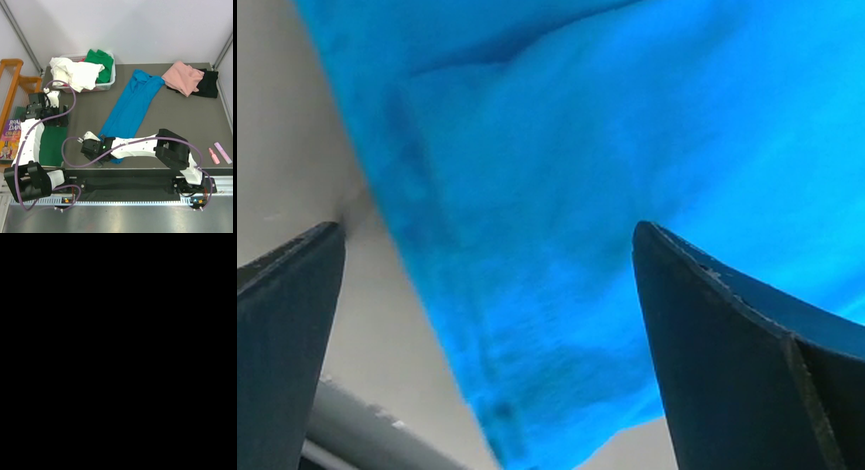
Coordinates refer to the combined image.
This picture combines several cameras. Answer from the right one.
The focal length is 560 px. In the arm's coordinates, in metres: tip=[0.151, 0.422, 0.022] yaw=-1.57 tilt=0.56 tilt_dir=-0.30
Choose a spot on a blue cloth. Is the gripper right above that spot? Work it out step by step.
Blue cloth: pixel (643, 27)
Going straight down, the gripper lands at: (486, 231)
Gap right in the image ≈ 0.037 m
Gap up in the image ≈ 0.054 m
Image right, in the arm's axes = (cos(yaw), sin(yaw)) = (cos(-1.57), sin(-1.57)) = (0.001, -1.000)
Image up, in the arm's axes = (-sin(yaw), cos(yaw)) = (1.000, 0.001)
Move = gap right · image right + gap up · image up = 0.037 · (0.001, -1.000) + 0.054 · (1.000, 0.001) = (0.054, -0.037) m
Target = tip + move = (0.151, 0.422) + (0.054, -0.037) = (0.205, 0.385) m
Length of the move = √(0.054² + (-0.037)²) = 0.065 m
Lined up (within 0.02 m)? 0.065 ≥ 0.02, so no
